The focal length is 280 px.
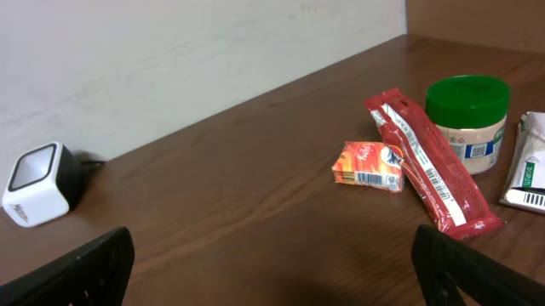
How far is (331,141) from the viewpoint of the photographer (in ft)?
1.32

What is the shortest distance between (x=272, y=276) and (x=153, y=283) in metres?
0.13

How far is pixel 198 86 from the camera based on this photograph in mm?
557

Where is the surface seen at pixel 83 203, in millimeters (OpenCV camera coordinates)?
(-315, 87, 461)

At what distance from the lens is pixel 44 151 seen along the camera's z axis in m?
0.47

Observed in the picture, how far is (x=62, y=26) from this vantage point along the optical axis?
439 mm

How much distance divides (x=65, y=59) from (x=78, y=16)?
2.93 inches

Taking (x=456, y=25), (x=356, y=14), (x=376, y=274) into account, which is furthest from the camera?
(x=356, y=14)

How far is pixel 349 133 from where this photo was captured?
1.329ft

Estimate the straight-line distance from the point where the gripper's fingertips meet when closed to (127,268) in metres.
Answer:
0.05

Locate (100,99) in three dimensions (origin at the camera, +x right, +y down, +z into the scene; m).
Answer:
(-0.312, -0.096, 0.506)

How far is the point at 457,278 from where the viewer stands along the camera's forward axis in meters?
0.08

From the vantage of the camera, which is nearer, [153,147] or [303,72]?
[153,147]

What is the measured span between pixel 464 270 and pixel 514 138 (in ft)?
1.07

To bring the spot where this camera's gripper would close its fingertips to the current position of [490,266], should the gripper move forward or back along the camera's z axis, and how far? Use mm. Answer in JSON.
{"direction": "back", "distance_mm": 28}

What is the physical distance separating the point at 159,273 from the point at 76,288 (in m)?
0.26

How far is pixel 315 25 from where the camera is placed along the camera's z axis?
58.2 centimetres

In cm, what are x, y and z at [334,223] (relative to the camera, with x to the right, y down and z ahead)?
(6.6, 7.4, 28.4)

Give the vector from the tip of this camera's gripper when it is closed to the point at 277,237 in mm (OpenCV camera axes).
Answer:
(8, 56, 198)

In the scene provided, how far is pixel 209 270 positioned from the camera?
28.3cm

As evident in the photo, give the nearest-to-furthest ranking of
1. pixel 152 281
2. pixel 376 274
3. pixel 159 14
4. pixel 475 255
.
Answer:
1. pixel 475 255
2. pixel 376 274
3. pixel 152 281
4. pixel 159 14

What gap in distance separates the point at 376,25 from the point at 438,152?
1.565 feet

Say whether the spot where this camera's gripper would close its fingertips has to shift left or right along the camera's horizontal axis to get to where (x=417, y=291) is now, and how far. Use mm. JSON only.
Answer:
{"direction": "right", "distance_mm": 114}

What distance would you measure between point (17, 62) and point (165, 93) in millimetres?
228

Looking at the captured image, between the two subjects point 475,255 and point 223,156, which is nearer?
point 475,255

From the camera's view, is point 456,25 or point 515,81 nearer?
point 515,81

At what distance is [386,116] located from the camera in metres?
0.31
